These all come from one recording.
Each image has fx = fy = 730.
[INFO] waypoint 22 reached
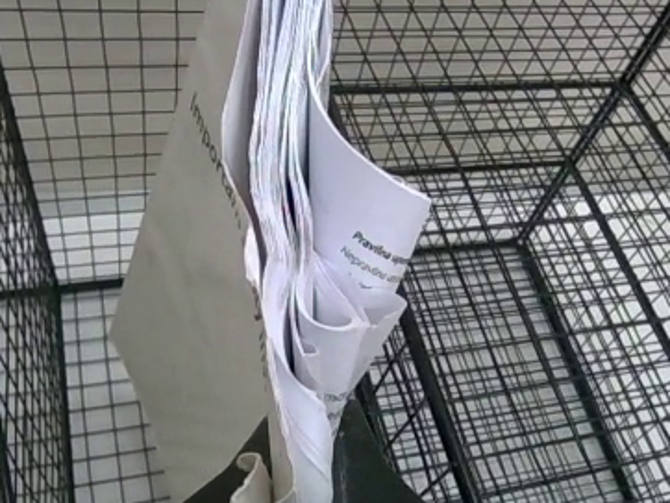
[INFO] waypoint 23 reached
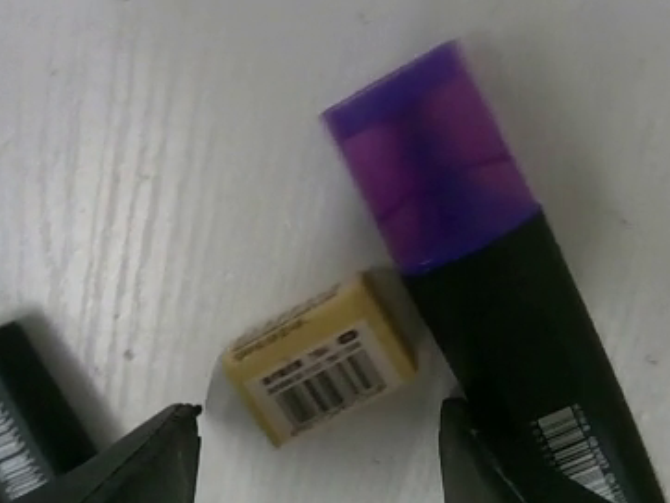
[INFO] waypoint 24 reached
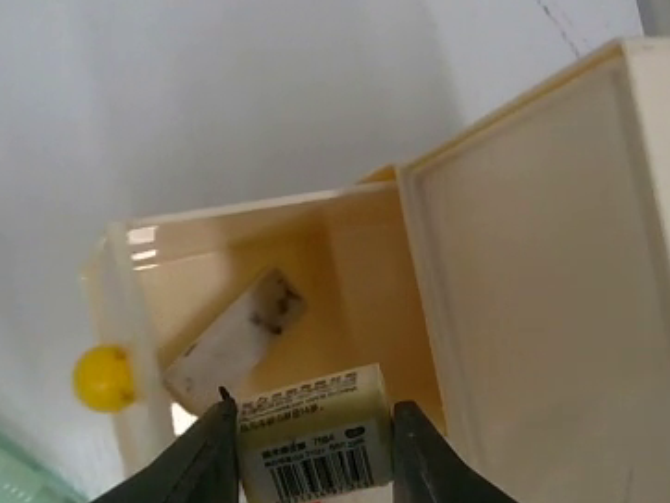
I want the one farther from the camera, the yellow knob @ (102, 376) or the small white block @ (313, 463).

yellow knob

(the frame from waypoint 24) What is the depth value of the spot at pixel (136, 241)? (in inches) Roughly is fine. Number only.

7

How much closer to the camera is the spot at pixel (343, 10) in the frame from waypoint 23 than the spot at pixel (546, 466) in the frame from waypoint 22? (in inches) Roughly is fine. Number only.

11

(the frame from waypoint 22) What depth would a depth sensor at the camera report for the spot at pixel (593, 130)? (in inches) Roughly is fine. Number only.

17

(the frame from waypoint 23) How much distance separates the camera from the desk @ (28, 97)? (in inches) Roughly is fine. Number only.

6

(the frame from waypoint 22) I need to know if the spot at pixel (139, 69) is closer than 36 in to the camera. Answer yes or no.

yes

